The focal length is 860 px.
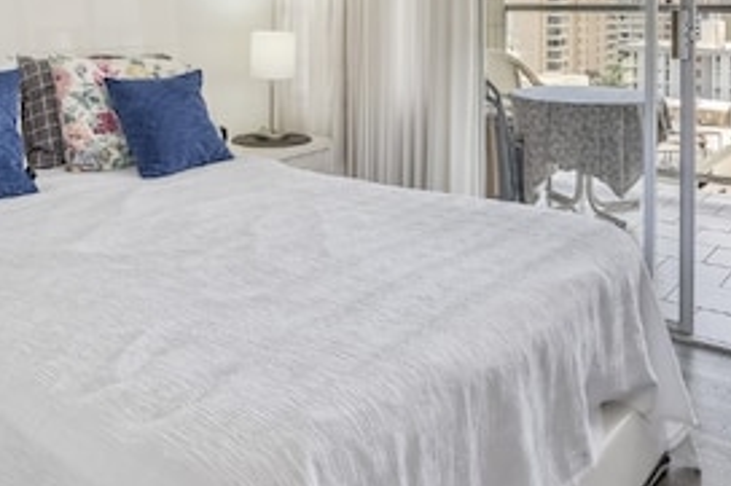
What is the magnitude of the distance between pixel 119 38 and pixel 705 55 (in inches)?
119

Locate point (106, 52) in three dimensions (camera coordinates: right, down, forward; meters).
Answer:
(-1.10, -0.81, 3.55)

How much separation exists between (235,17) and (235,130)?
0.57m

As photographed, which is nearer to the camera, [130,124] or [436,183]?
[130,124]

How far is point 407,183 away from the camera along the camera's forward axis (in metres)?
4.10

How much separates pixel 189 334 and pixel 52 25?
223 centimetres

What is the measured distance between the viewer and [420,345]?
5.13 feet

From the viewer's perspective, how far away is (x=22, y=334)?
159cm

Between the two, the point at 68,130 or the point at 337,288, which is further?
the point at 68,130

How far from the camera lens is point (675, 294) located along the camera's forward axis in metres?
3.65

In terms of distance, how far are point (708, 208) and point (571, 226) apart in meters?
3.44

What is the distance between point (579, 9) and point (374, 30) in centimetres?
96

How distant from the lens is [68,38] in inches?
134

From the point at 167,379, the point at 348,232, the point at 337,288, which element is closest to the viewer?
the point at 167,379

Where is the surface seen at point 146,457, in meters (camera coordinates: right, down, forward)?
(-0.30, 0.29, 1.19)

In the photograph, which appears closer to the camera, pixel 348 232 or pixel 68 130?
pixel 348 232

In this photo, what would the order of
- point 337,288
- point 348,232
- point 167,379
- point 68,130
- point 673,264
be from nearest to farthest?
point 167,379
point 337,288
point 348,232
point 68,130
point 673,264

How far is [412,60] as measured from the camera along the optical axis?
3.99 meters

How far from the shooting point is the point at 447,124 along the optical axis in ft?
12.9

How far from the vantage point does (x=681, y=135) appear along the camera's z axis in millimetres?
3471

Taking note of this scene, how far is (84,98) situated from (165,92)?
0.29m

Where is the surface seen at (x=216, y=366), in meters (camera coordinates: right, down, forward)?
(-0.25, 0.20, 1.46)

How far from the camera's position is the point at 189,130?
3.17 metres
